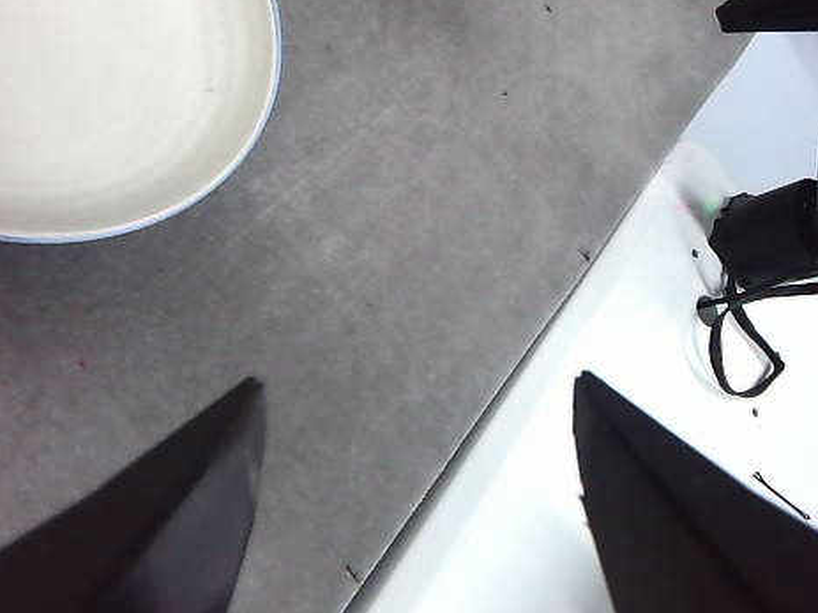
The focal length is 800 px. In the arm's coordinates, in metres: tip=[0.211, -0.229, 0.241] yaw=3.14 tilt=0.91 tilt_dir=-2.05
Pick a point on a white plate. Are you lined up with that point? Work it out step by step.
White plate: at (29, 11)
Where the gripper would land, going straight down: (125, 498)
Gap right in the picture ≈ -0.066 m
Gap up in the picture ≈ 0.174 m
Picture right, in the arm's axes = (cos(yaw), sin(yaw)) = (cos(3.14), sin(3.14)) = (-1.000, 0.002)
Picture up, in the arm's axes = (-sin(yaw), cos(yaw)) = (-0.002, -1.000)
Move = gap right * picture right + gap up * picture up = -0.066 * (-1.000, 0.002) + 0.174 * (-0.002, -1.000) = (0.066, -0.174) m
New position = tip + move = (0.211, -0.229) + (0.066, -0.174) = (0.277, -0.403) m
Length of the move = sqrt(0.066^2 + (-0.174)^2) = 0.186 m
Lined up (within 0.02 m)? 0.186 >= 0.02, so no
